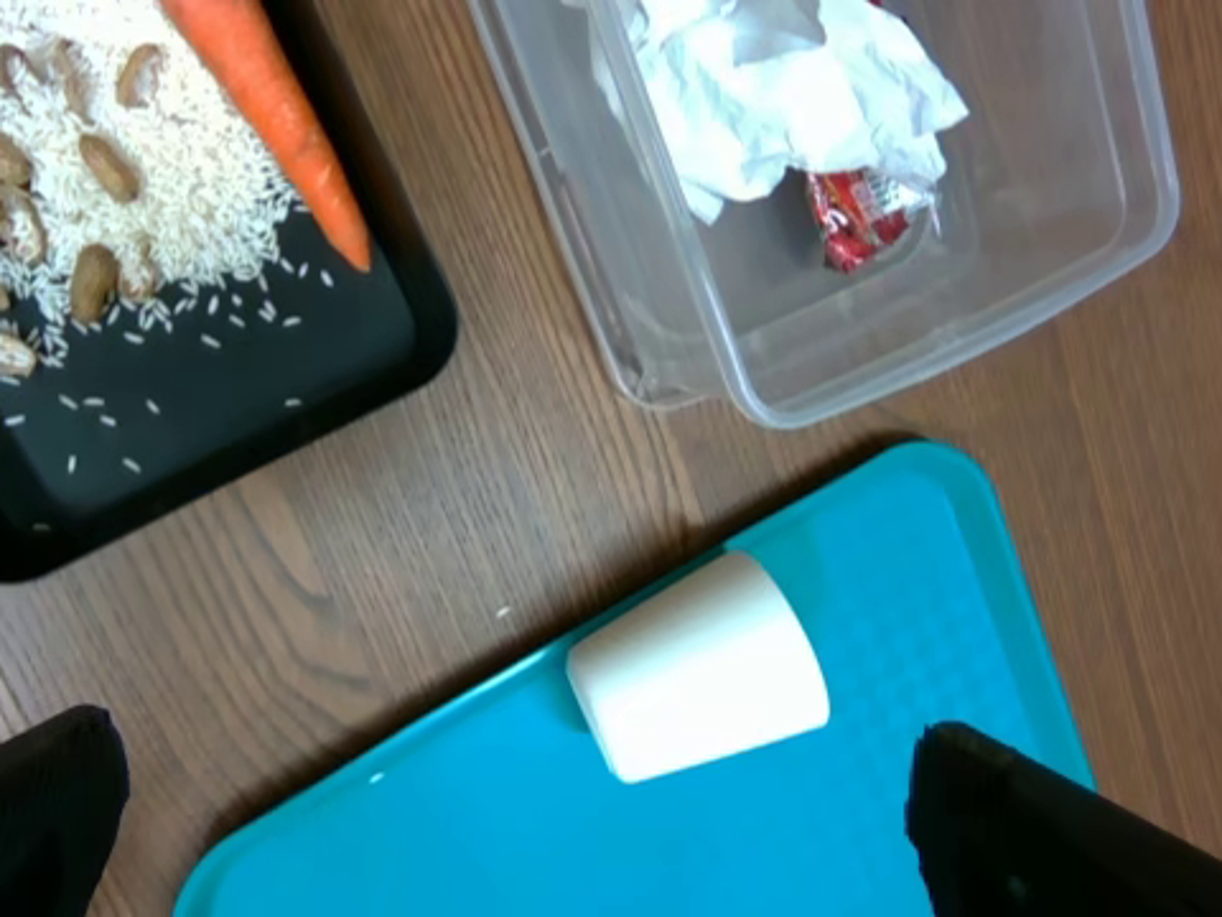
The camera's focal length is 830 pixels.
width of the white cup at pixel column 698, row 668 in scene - 91 mm
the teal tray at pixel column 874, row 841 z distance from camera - 417 mm
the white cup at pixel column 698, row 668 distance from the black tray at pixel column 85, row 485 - 241 mm
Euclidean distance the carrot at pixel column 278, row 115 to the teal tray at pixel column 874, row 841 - 429 mm
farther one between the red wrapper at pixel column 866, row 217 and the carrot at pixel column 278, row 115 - the red wrapper
